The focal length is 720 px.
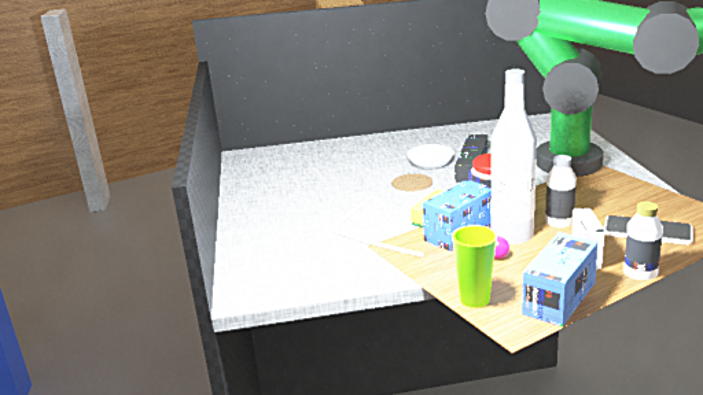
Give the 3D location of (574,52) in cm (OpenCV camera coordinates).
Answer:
(45.6, -29.5, 143.4)

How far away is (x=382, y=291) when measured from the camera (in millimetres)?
1150

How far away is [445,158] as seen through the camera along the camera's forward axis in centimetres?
161.7

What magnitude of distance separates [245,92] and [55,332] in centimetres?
142.1

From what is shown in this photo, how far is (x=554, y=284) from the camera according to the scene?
100.1 centimetres

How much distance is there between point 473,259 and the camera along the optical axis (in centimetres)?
103.9

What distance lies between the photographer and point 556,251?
106.7cm

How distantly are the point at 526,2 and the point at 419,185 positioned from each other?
0.43m

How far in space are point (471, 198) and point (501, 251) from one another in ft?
0.39

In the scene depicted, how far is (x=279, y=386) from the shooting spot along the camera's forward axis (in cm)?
210.5

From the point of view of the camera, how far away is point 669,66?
125.3cm

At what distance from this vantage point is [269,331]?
6.639ft

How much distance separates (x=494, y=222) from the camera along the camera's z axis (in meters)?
1.26

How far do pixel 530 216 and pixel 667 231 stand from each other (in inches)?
9.59

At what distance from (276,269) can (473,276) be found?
0.36 metres

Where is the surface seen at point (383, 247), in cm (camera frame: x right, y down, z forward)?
(5.9, 8.9, 127.3)

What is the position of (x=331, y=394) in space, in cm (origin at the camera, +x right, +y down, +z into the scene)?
(-5.6, 58.7, 214.5)

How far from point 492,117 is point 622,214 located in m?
0.60
